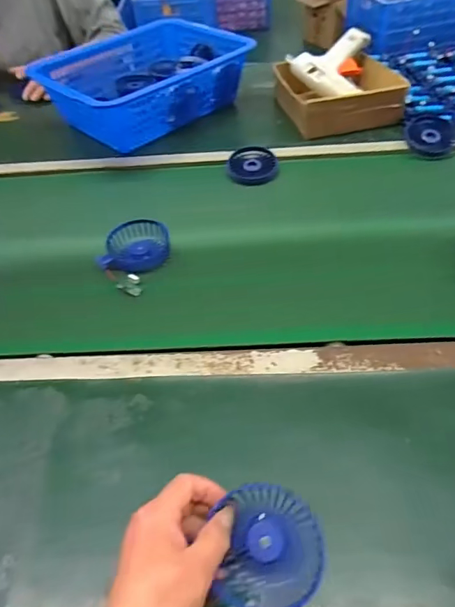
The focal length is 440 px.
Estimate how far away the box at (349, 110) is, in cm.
86.1
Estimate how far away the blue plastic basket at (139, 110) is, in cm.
91.9
